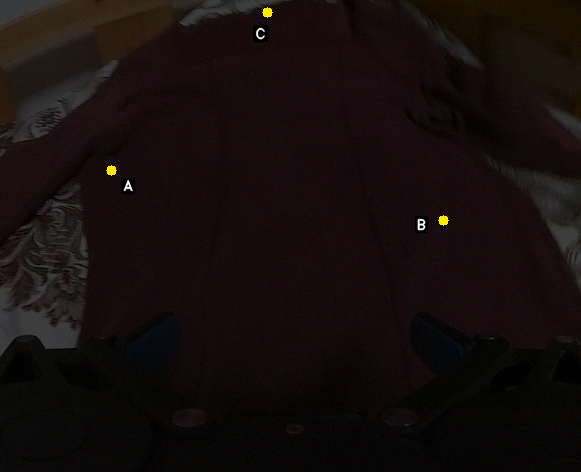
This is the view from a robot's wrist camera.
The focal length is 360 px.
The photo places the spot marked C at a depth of 35.6 cm.
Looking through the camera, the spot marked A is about 27.9 cm away.
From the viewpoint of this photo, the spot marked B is 24.0 cm away.
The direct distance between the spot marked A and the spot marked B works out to 27.2 cm.
